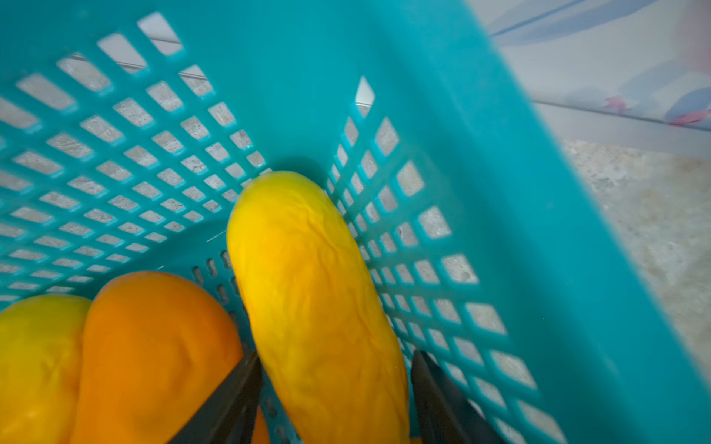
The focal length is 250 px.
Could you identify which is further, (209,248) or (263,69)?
(209,248)

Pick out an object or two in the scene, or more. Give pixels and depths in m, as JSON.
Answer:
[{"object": "yellow mango", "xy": [307, 269], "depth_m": 0.091}]

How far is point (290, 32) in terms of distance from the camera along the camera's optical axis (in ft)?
0.21

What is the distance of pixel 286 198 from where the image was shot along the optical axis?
0.10m

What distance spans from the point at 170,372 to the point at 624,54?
26.3 centimetres

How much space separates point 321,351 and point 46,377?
4.06 inches

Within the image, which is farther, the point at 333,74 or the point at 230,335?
the point at 230,335

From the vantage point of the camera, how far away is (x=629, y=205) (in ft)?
0.46

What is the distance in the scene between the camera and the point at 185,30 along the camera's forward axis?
0.216ft

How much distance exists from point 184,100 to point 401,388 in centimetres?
12.0

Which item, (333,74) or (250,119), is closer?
(333,74)

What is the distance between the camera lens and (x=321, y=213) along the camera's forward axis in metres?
0.10

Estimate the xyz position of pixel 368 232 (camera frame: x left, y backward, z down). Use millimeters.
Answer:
(-11, -99, 4)

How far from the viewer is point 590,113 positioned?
15.4cm

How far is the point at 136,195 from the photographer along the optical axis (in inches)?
4.12

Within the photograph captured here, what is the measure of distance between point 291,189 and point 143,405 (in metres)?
0.09

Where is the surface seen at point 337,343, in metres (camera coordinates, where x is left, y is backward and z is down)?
(0.001, -0.086, 0.039)

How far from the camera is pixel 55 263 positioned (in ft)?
0.37
